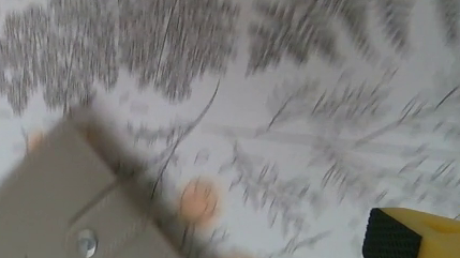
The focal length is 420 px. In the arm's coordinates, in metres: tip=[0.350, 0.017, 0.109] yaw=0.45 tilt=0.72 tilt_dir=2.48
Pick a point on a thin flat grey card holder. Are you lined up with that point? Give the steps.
Thin flat grey card holder: at (91, 237)
Where the gripper would land if lowered straight down: (252, 190)
Gap right in the image ≈ -0.069 m
Gap up in the image ≈ -0.019 m
Image right, in the arm's axes = (cos(yaw), sin(yaw)) = (cos(0.45), sin(0.45)) = (0.900, 0.435)
Image up, in the arm's axes = (-sin(yaw), cos(yaw)) = (-0.435, 0.900)
Move = gap right × image right + gap up × image up = -0.069 × (0.900, 0.435) + (-0.019) × (-0.435, 0.900) = (-0.054, -0.047) m
Target = tip + move = (0.350, 0.017) + (-0.054, -0.047) = (0.296, -0.030) m
Distance to move = √((-0.054)² + (-0.047)²) = 0.072 m
Lined up (within 0.02 m)? 0.072 ≥ 0.02, so no
